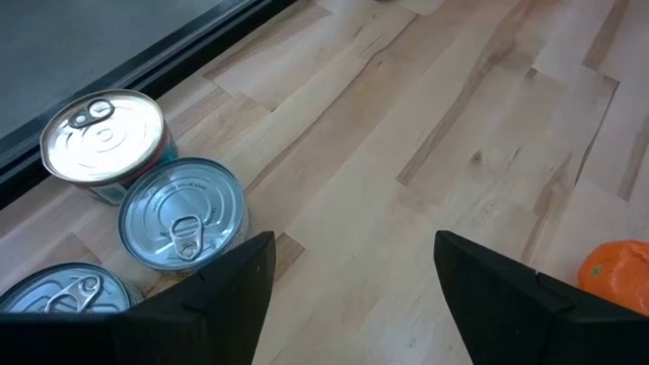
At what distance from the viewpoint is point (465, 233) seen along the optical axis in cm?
26.4

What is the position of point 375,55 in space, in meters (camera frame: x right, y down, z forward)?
(0.053, -0.144, 0.360)

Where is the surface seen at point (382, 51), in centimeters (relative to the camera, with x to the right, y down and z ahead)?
(6.2, -15.0, 36.4)

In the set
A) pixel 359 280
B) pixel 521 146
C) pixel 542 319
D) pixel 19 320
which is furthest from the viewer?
pixel 521 146

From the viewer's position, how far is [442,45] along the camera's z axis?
1.229 feet

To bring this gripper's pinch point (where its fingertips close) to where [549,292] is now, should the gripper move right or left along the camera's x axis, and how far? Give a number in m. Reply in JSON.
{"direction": "right", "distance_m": 0.034}

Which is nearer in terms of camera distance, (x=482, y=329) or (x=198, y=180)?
(x=482, y=329)

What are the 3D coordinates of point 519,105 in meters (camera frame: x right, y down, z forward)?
(0.198, -0.082, 0.335)

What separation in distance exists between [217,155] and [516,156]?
273 mm

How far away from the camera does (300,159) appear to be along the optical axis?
0.952 ft

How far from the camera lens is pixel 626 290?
20.3 centimetres

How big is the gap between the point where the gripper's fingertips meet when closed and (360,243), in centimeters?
14.9

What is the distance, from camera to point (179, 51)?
1.067 feet

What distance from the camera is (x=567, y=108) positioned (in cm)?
33.6

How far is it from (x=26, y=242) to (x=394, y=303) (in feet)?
0.91

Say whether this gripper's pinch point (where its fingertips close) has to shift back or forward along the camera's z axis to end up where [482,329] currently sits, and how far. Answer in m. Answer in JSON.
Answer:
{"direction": "back", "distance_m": 0.030}

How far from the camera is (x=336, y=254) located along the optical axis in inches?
9.85

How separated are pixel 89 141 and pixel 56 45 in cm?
18.6

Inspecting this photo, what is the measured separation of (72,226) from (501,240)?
33.7 centimetres

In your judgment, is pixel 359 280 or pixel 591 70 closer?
pixel 359 280

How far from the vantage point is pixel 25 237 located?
24.5cm

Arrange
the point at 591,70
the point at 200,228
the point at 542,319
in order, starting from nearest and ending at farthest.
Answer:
the point at 542,319 < the point at 200,228 < the point at 591,70

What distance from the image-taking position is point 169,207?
0.23m

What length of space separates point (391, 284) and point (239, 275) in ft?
0.62

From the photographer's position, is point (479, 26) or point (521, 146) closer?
point (521, 146)

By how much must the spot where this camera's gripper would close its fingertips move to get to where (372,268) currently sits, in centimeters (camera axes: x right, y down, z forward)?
(2.4, 4.3, 13.7)

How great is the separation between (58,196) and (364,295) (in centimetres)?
25.6
